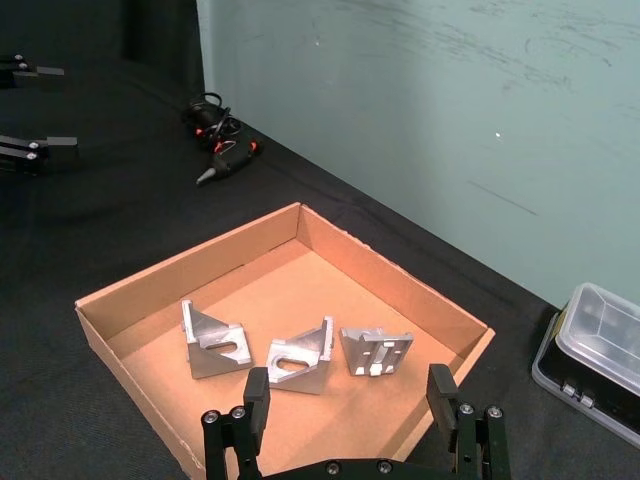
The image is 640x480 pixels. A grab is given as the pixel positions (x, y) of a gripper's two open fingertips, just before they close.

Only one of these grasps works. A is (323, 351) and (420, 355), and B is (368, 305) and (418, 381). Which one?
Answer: B

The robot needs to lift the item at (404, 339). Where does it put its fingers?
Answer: [[355, 311], [385, 400]]

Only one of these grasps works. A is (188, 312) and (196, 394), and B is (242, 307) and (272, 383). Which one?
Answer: A

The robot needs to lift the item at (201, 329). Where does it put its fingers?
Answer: [[210, 310], [216, 388]]

